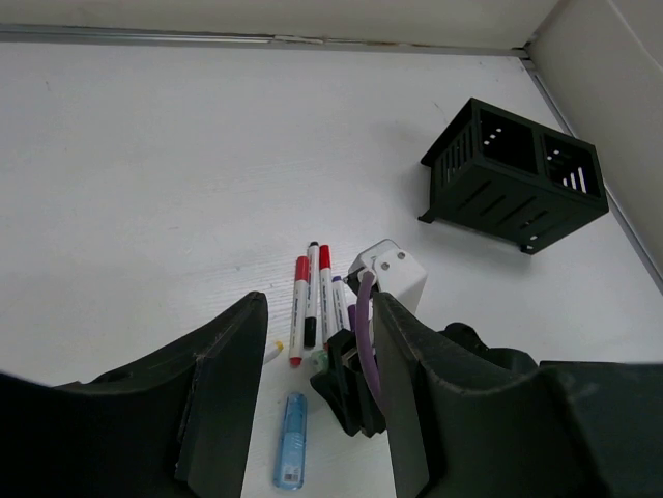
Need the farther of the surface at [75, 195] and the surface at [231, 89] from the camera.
The surface at [231, 89]
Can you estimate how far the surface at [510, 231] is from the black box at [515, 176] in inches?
~4.5 inches
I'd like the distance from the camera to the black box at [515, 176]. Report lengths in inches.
~17.7 inches
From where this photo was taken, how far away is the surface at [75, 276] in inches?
~15.2 inches
